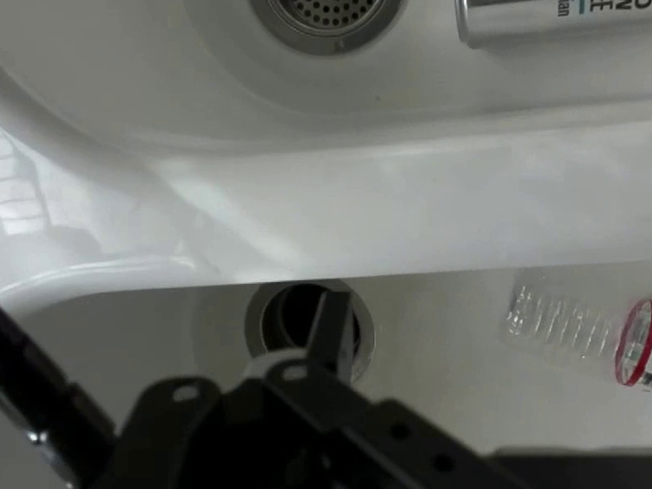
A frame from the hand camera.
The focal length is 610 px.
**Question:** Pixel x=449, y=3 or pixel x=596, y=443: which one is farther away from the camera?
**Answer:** pixel x=596, y=443

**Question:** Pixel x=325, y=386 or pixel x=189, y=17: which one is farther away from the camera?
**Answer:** pixel x=189, y=17

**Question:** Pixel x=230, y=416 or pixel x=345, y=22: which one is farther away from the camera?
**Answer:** pixel x=345, y=22

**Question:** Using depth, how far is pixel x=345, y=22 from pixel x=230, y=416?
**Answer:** 0.347m

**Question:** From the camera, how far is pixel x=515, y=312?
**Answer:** 0.471m

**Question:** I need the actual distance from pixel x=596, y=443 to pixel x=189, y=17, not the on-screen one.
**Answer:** 0.446m

